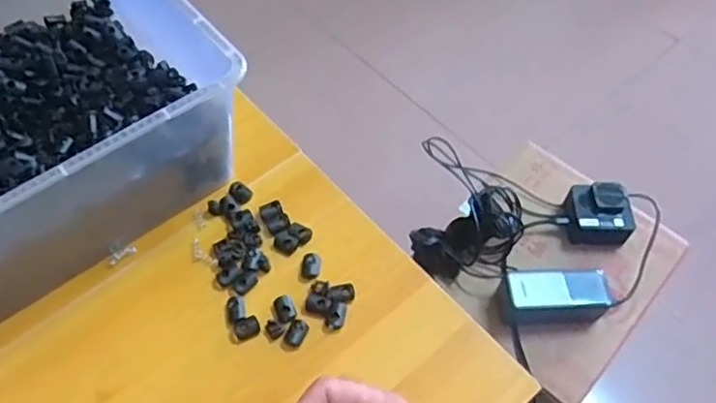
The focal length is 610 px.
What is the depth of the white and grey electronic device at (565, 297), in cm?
75.4
